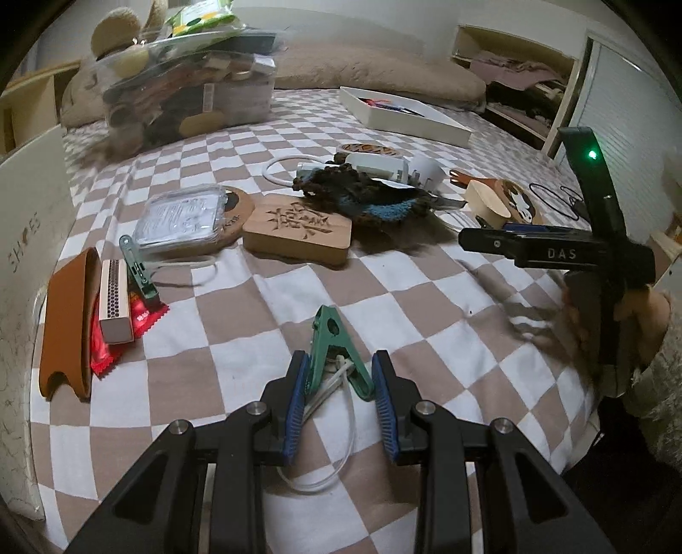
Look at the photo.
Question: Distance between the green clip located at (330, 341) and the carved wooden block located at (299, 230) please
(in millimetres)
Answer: I'd say 86 millimetres.

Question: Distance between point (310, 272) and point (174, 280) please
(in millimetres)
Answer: I'd say 92 millimetres.

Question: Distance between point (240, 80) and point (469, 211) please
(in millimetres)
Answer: I'd say 444 millimetres.

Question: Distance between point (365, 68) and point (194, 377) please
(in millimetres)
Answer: I'd say 1108 millimetres.

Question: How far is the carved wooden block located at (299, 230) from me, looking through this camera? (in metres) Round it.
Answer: About 0.17 metres.

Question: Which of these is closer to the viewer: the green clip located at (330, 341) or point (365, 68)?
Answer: The green clip located at (330, 341), it seems.

